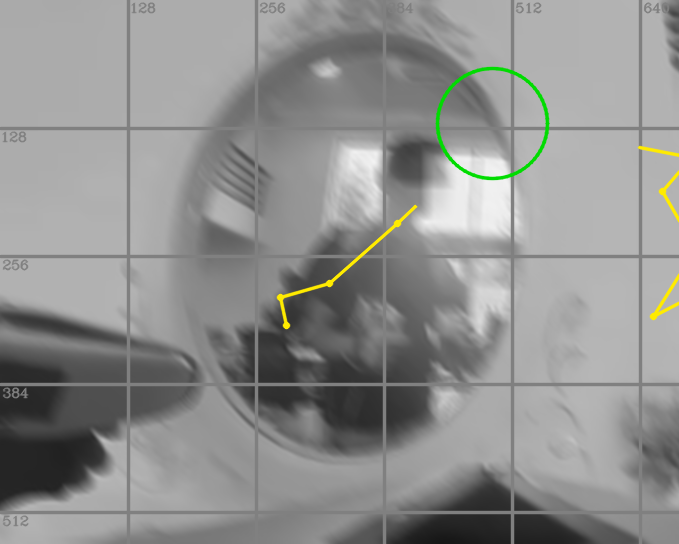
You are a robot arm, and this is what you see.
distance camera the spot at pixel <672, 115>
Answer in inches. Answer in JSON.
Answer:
{"result_in": 16.4}
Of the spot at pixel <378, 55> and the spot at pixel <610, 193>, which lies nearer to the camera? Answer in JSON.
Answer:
{"result": "spot at pixel <610, 193>"}
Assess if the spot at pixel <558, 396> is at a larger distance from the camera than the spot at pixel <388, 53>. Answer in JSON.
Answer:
{"result": false}
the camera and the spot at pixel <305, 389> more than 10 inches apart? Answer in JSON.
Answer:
{"result": true}
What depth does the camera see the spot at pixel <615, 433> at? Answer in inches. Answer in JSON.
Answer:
{"result_in": 14.9}
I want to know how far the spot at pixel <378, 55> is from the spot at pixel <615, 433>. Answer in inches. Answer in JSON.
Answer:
{"result_in": 24.0}
